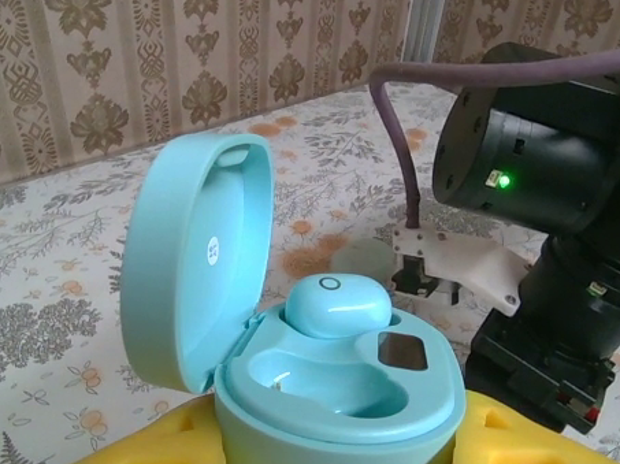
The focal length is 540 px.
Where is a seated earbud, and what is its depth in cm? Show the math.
Position in the image: (334, 304)
Opposite edges: (285, 306), (392, 306)
Apparent size = 392 - 285 = 107 px
True size: about 2.1 cm
Distance = focal length * true size / apparent size = 540 * 2.1 / 107 = 10.6 cm
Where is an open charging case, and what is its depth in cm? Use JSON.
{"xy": [337, 431], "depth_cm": 6.7}
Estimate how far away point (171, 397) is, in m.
0.355
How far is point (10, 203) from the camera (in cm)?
51.1
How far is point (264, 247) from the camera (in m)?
0.118
